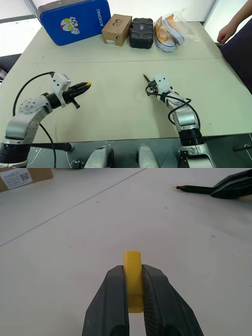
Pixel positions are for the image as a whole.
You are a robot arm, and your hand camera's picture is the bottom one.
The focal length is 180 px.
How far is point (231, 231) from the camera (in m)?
0.23
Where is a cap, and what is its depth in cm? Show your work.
Pixel: (133, 271)
Edges: (131, 251), (136, 312)
Size in pixels = sqrt((136 - 131)^2 + (312 - 251)^2) = 61 px
Physical size: about 3.1 cm
Depth = focal length * physical size / size in pixels = 180 * 3.1 / 61 = 9.1 cm
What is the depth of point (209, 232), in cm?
23.1
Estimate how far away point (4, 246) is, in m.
0.25
